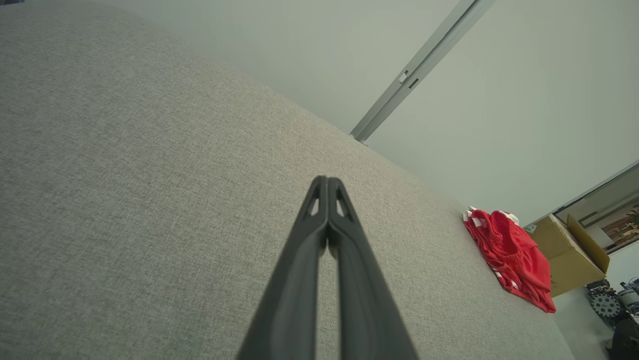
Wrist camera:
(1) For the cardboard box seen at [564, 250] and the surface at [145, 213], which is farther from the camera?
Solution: The cardboard box seen at [564, 250]
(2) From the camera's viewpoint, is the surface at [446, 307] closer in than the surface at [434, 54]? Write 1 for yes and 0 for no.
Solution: 1
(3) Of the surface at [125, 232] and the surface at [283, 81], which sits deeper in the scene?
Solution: The surface at [283, 81]
